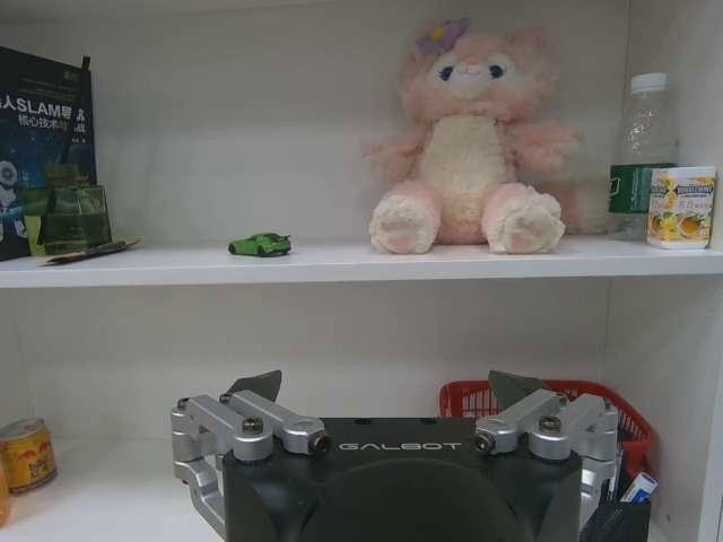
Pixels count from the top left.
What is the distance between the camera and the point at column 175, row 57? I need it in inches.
25.0 inches

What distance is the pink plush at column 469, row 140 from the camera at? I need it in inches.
20.0 inches

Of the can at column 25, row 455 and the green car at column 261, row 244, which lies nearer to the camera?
The green car

